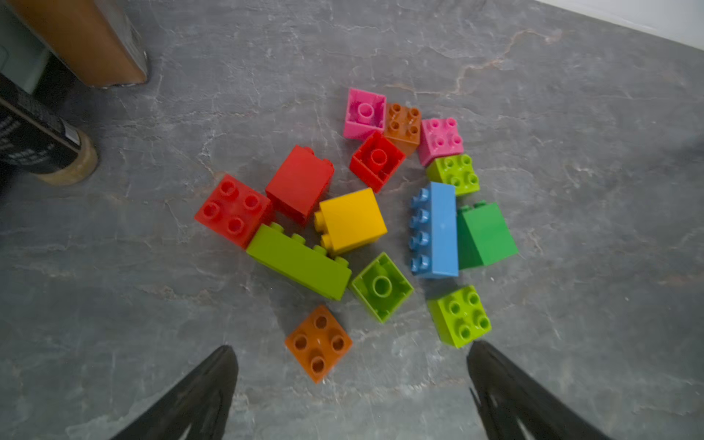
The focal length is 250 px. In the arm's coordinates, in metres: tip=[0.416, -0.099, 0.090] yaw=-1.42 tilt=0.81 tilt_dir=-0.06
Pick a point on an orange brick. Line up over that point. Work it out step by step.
Orange brick: at (319, 343)
Where the gripper would land: (328, 340)
Offset right in the picture ≈ -0.005 m
Offset up in the picture ≈ -0.001 m
Picture right, in the arm's axes = (cos(yaw), sin(yaw)) = (cos(-1.42), sin(-1.42)) = (0.150, -0.989)
Picture up, in the arm's axes = (-sin(yaw), cos(yaw)) = (0.989, 0.150)
Move = offset right * picture right + offset up * picture up = -0.005 * (0.150, -0.989) + (-0.001) * (0.989, 0.150) = (-0.002, 0.005) m
Target = tip + move = (0.416, -0.099) + (-0.002, 0.005) = (0.414, -0.094) m
Length of the move = sqrt((-0.002)^2 + 0.005^2) = 0.005 m
Lined up to begin with (within 0.02 m)? 0.005 < 0.02, so yes
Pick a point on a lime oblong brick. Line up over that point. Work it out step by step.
Lime oblong brick: at (458, 314)
Where the gripper would land: (328, 340)
Offset right in the picture ≈ 0.089 m
Offset up in the picture ≈ 0.014 m
Picture right, in the arm's axes = (cos(yaw), sin(yaw)) = (cos(-1.42), sin(-1.42)) = (0.150, -0.989)
Picture up, in the arm's axes = (-sin(yaw), cos(yaw)) = (0.989, 0.150)
Move = offset right * picture right + offset up * picture up = 0.089 * (0.150, -0.989) + 0.014 * (0.989, 0.150) = (0.027, -0.086) m
Target = tip + move = (0.416, -0.099) + (0.027, -0.086) = (0.443, -0.185) m
Length of the move = sqrt(0.027^2 + (-0.086)^2) = 0.090 m
Lined up to begin with (within 0.02 m)? 0.090 >= 0.02, so no
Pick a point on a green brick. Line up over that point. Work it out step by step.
Green brick: at (282, 252)
Where the gripper would land: (328, 340)
Offset right in the picture ≈ -0.031 m
Offset up in the picture ≈ 0.048 m
Picture right, in the arm's axes = (cos(yaw), sin(yaw)) = (cos(-1.42), sin(-1.42)) = (0.150, -0.989)
Picture up, in the arm's axes = (-sin(yaw), cos(yaw)) = (0.989, 0.150)
Move = offset right * picture right + offset up * picture up = -0.031 * (0.150, -0.989) + 0.048 * (0.989, 0.150) = (0.043, 0.038) m
Target = tip + move = (0.416, -0.099) + (0.043, 0.038) = (0.459, -0.061) m
Length of the move = sqrt(0.043^2 + 0.038^2) = 0.057 m
Lined up to begin with (within 0.02 m)? 0.057 >= 0.02, so no
